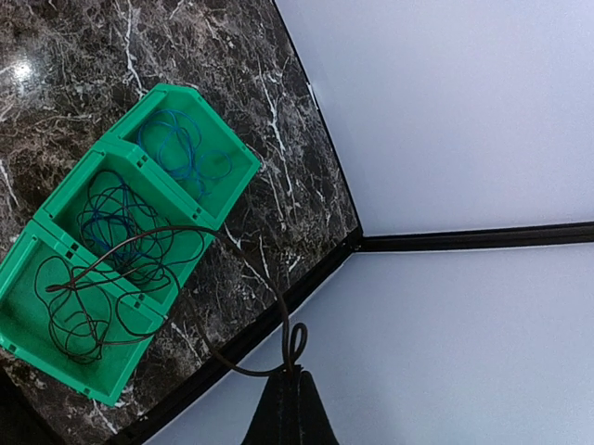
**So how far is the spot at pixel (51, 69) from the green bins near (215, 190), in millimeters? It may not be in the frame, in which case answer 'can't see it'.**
290

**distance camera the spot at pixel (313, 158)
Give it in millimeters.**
638

